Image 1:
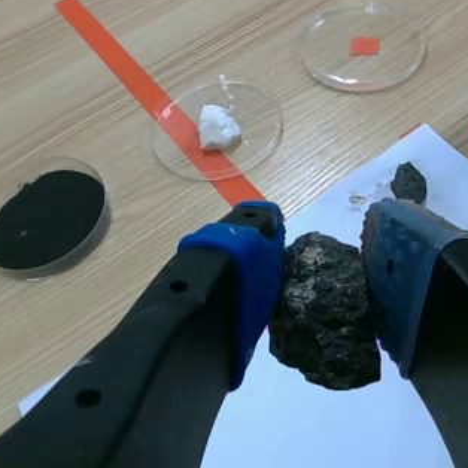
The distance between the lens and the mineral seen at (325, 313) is 13.6 centimeters.
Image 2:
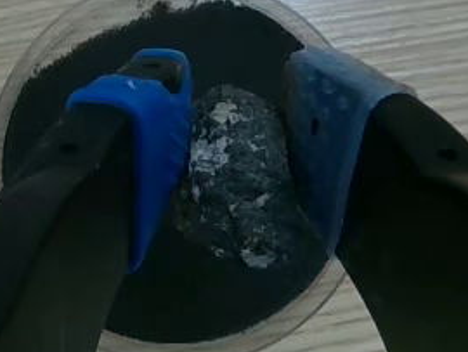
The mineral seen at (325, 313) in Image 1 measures 2.2 centimeters across.
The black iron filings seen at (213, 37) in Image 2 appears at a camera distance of 17.3 centimeters.
